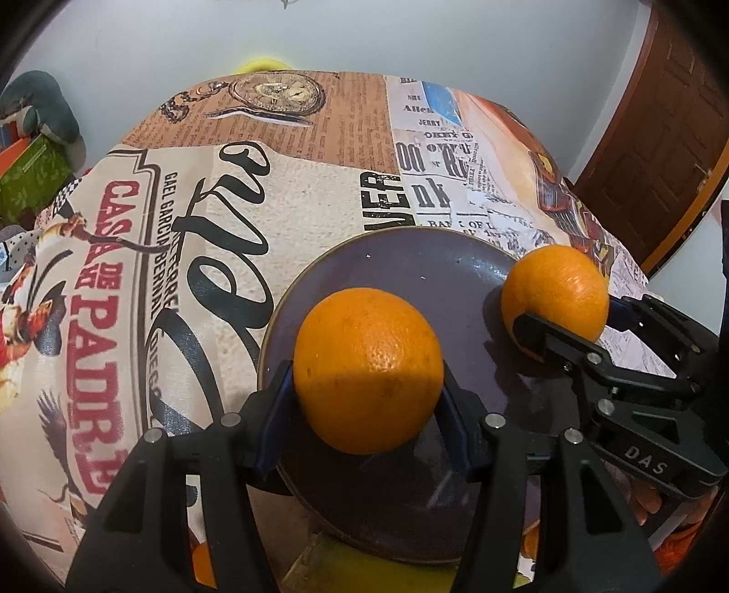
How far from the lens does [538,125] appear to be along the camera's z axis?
1.218 m

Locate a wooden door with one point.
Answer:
(675,137)

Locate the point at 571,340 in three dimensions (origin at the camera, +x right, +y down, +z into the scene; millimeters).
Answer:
(93, 21, 100)

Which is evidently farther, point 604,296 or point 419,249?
point 419,249

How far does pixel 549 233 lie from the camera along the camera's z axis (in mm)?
224

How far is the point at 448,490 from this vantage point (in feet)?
0.353

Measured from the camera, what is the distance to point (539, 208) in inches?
11.00

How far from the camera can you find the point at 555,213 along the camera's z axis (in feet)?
0.912

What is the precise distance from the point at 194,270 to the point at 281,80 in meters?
0.335

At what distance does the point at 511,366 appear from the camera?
0.490 ft

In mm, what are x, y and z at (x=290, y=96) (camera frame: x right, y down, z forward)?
(-97, -256, 289)

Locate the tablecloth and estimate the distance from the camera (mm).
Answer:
(283,192), 213 mm

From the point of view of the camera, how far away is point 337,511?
91mm

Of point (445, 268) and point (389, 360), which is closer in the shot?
point (389, 360)

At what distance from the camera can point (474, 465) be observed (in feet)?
0.198

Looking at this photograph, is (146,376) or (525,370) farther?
(525,370)

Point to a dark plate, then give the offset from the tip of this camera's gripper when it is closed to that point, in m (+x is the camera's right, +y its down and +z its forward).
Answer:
(410, 274), offset (0.028, -0.047, 0.040)

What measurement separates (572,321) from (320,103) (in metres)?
0.361

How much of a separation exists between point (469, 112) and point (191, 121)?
14.99 inches

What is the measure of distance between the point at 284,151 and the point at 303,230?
0.349ft
